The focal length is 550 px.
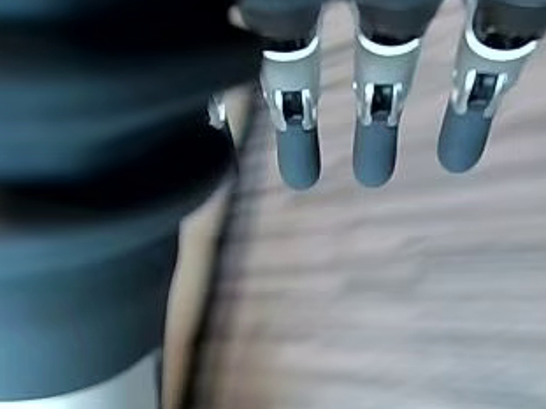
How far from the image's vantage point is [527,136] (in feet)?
2.356

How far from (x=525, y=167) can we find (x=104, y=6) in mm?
732

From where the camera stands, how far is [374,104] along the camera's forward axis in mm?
147

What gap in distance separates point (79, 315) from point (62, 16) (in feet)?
0.089

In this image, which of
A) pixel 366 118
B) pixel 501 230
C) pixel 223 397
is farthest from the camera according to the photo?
pixel 223 397

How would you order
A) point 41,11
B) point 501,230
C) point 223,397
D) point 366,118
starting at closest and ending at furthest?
point 41,11 < point 366,118 < point 501,230 < point 223,397

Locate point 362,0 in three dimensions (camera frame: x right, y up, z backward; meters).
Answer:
(0.012, 0.026, -0.078)

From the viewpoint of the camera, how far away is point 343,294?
785mm

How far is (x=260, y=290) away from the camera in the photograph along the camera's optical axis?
886mm

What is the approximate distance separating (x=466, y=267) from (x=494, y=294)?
0.050m

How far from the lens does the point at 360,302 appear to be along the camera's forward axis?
760mm

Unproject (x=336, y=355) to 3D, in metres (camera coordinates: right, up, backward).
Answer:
(0.089, -0.209, -0.748)

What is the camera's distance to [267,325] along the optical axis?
2.779 feet

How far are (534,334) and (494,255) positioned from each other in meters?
0.110

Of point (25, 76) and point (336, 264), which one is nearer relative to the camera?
point (25, 76)

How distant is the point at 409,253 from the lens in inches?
29.43

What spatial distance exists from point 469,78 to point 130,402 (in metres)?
0.119

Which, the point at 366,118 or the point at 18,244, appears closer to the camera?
the point at 18,244

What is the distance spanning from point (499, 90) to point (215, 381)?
791mm

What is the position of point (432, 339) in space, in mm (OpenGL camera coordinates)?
(199, -167, -672)

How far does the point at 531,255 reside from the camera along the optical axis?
64.8cm

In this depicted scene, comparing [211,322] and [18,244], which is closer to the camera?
[18,244]

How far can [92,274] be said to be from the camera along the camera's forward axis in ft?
0.175
